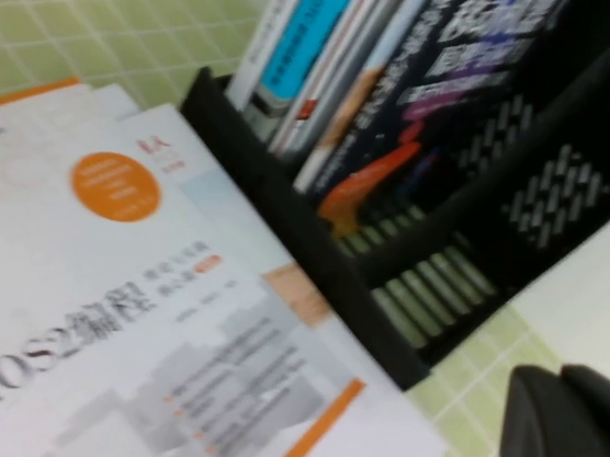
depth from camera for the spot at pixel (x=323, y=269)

I'd say 16.1 inches.

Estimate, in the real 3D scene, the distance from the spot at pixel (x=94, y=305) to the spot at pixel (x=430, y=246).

They're about 13.7 inches apart.

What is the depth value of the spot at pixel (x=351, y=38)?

Approximately 16.3 inches.

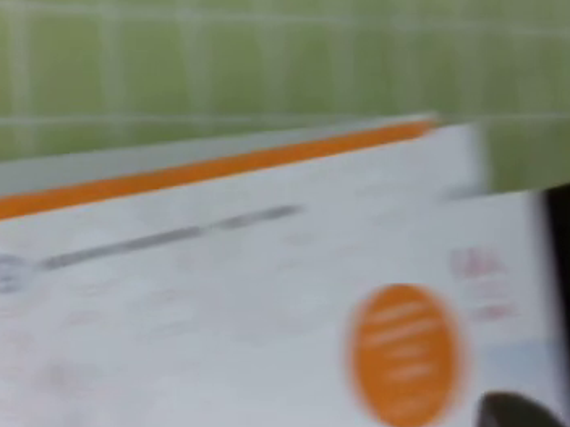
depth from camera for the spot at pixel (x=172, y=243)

I'd say 12.7 inches.

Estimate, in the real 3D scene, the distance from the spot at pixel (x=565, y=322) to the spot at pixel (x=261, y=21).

They're about 7.4 inches apart.

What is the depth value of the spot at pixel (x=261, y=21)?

Approximately 18.0 inches.

